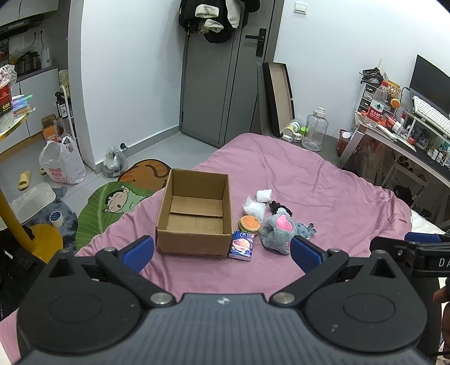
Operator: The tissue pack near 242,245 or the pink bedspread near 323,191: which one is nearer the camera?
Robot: The tissue pack
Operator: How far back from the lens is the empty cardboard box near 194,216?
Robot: 53.6 cm
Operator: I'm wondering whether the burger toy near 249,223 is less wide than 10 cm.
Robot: Yes
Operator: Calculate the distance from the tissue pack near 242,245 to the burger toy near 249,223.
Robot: 6.6 cm
